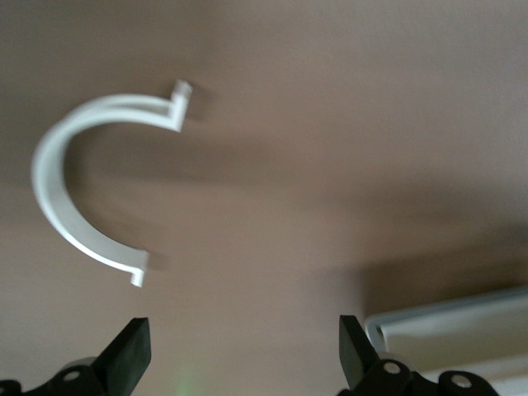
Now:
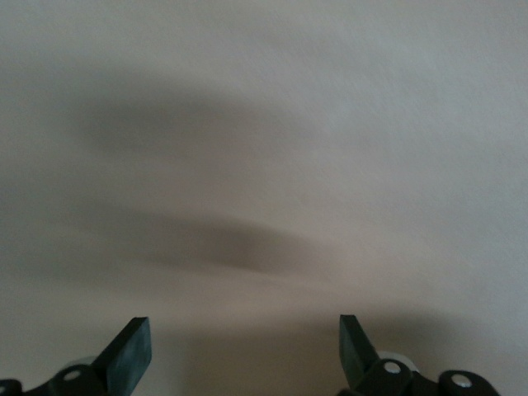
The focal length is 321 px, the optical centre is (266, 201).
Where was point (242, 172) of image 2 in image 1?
[437, 154]
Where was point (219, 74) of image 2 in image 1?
[431, 90]
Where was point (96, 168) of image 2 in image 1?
[332, 171]
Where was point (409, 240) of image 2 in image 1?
out of view
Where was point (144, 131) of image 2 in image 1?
[370, 140]
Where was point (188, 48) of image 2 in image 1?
[411, 75]
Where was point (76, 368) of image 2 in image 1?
on the gripper
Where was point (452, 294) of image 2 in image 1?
out of view
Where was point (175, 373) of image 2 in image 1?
[368, 286]
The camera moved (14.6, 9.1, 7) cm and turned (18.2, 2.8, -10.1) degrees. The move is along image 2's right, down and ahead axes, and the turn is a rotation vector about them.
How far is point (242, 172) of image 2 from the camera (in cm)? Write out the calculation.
Same point in image 1: (437, 154)
Lens distortion: small
Corrected for the turn = (437, 154) rotated by (-18.2, -2.8, 10.1) degrees = (417, 286)
Disparity in x = 417 - 242 = 175 px
Pixels from centre = 417 - 266 = 151 px
Depth = (focal length · move right - pixels from centre · move ahead) / disparity = (321 · 14.6 - 151 · 7) / 175 = (4686.6 - 1057) / 175 = 3629.6 / 175 = 20.7 cm
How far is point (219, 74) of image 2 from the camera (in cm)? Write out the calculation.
Same point in image 1: (431, 90)
Lens distortion: small
Corrected for the turn = (431, 90) rotated by (-18.2, -2.8, 10.1) degrees = (412, 224)
Disparity in x = 412 - 219 = 193 px
Pixels from centre = 412 - 266 = 146 px
Depth = (focal length · move right - pixels from centre · move ahead) / disparity = (321 · 14.6 - 146 · 7) / 193 = (4686.6 - 1022) / 193 = 3664.6 / 193 = 19.0 cm
